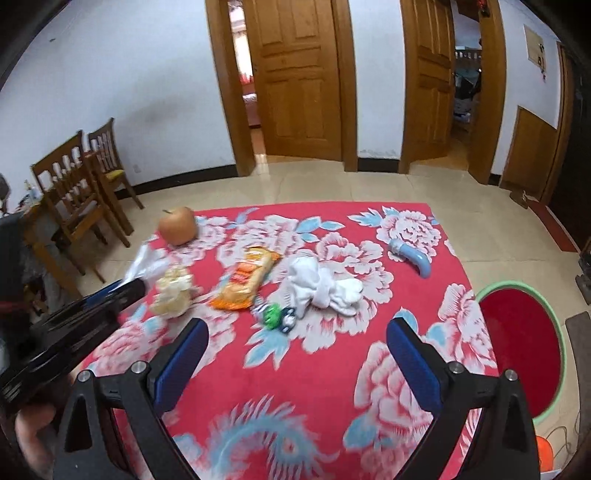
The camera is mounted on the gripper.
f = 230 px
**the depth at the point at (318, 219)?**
About 37.4 cm.

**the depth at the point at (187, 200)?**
About 166.8 cm.

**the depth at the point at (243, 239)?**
About 35.6 cm.

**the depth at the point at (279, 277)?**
About 29.2 cm.

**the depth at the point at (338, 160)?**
About 184.1 cm.

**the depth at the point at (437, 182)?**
About 152.5 cm.

